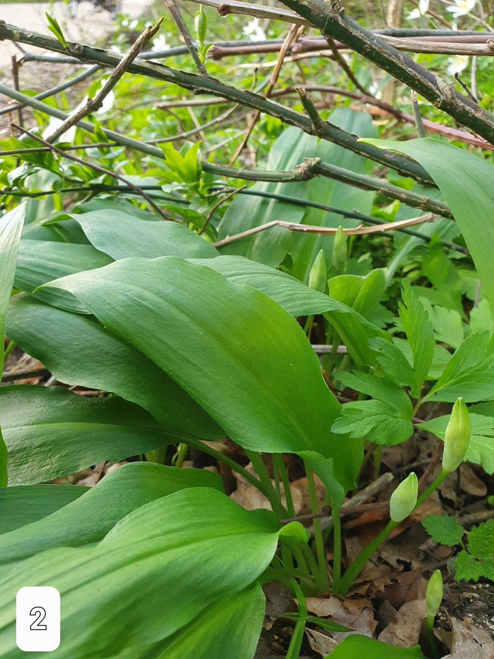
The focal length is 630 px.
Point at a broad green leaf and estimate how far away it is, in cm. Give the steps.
Position in the image: (221, 352)
Edges: (102, 267), (358, 454)
Apparent size = √((358 − 102)² + (454 − 267)²) = 317 px
Real size ≈ 12.8 cm
Depth = focal length × real size / apparent size = 630 × 12.8 / 317 = 25.4 cm
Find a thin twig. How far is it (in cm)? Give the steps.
Position in the image: (329, 228)
Edges: (214, 244), (433, 218)
Apparent size = √((433 − 214)² + (244 − 218)²) = 221 px
Real size ≈ 14.2 cm
Depth = focal length × real size / apparent size = 630 × 14.2 / 221 = 40.5 cm
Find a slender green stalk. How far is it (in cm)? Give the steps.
Position in the image: (316, 532)
Edges: (305, 462), (325, 592)
Apparent size = √((325 − 305)² + (592 − 462)²) = 132 px
Real size ≈ 6.1 cm
Depth = focal length × real size / apparent size = 630 × 6.1 / 132 = 29.1 cm
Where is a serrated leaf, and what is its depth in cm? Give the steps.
Position in the image: (417, 335)
Edges: (409, 284), (419, 395)
Apparent size = √((419 − 409)² + (395 − 284)²) = 111 px
Real size ≈ 4.9 cm
Depth = focal length × real size / apparent size = 630 × 4.9 / 111 = 27.8 cm
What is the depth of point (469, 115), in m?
0.312
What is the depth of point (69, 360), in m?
0.290
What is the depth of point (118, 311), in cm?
24.6
